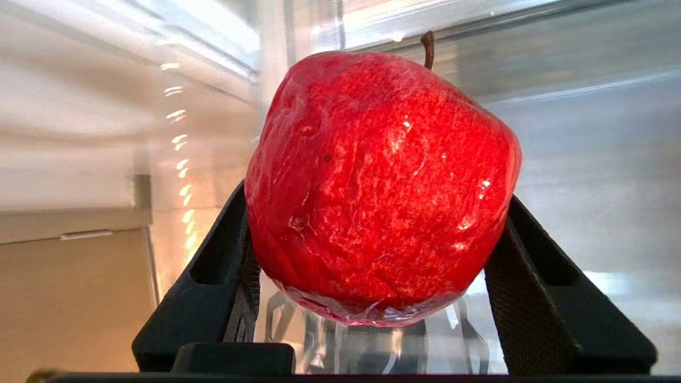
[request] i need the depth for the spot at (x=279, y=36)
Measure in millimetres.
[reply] 265
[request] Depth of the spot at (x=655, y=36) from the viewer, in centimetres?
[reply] 22.7
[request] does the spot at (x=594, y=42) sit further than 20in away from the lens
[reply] No
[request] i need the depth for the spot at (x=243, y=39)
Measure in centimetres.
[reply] 26.3
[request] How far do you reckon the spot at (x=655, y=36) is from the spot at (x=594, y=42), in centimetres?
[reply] 3.5
